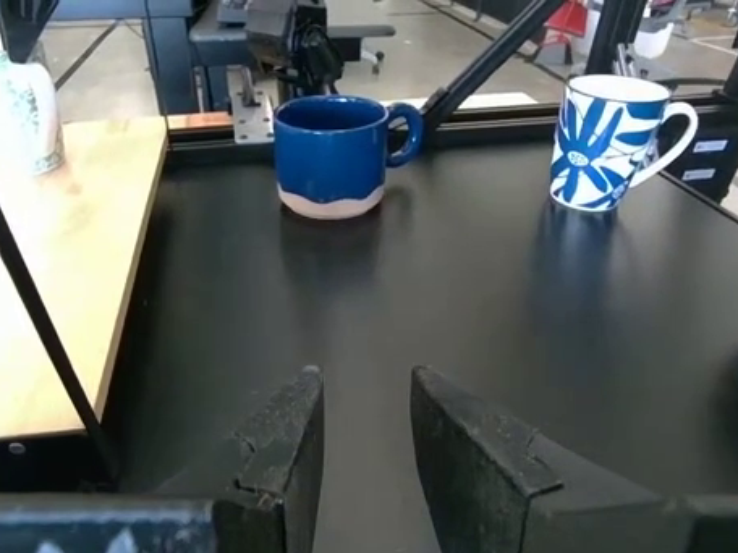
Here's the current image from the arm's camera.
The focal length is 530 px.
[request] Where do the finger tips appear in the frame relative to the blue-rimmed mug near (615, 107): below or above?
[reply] below
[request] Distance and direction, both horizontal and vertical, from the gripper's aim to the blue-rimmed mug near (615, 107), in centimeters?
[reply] 23.1 to the right and 5.6 up
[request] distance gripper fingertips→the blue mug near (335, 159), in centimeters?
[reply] 36.6
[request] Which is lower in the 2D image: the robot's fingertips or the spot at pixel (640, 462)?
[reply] the spot at pixel (640, 462)
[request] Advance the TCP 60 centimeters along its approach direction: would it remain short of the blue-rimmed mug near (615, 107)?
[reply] no
